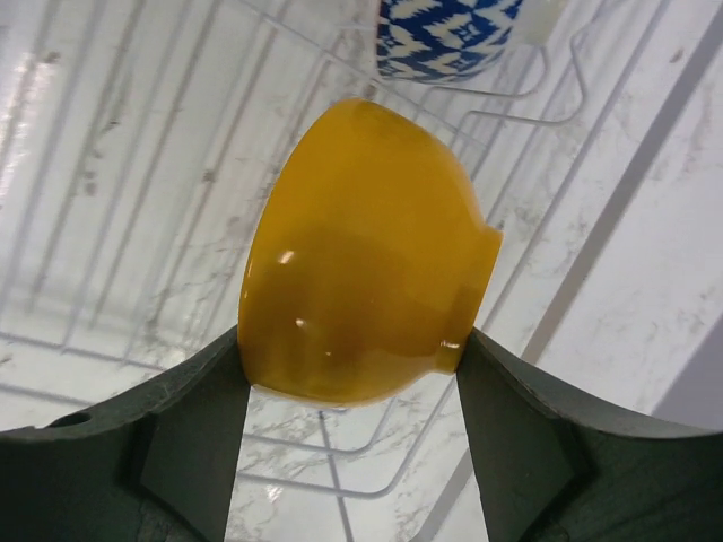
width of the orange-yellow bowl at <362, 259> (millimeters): 66
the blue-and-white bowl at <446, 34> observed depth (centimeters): 15.2
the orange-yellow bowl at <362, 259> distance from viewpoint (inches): 4.5
